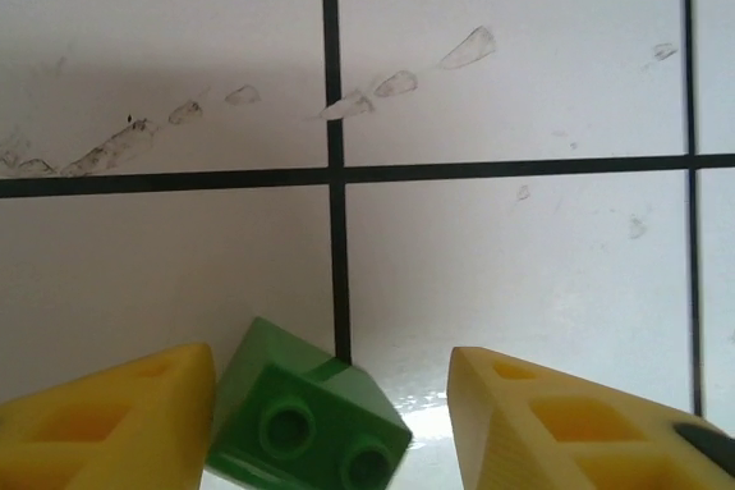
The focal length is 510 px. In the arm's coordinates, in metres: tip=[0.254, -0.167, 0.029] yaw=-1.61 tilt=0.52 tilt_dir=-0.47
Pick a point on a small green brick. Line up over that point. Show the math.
Small green brick: pixel (304, 420)
Spot straight below the gripper: (331, 370)
Gap right in the picture ≈ -0.007 m
Gap up in the picture ≈ -0.005 m
Picture right, in the arm's axes = (cos(yaw), sin(yaw)) = (cos(-1.61), sin(-1.61)) = (-0.039, -0.999)
Picture up, in the arm's axes = (-sin(yaw), cos(yaw)) = (0.999, -0.039)
Move = gap right · picture right + gap up · picture up = -0.007 · (-0.039, -0.999) + (-0.005) · (0.999, -0.039) = (-0.005, 0.007) m
Goal = tip + move = (0.254, -0.167) + (-0.005, 0.007) = (0.249, -0.160) m
Length of the move = √((-0.005)² + 0.007²) = 0.009 m
Lined up before the move (within 0.02 m)? 0.009 < 0.02, so yes
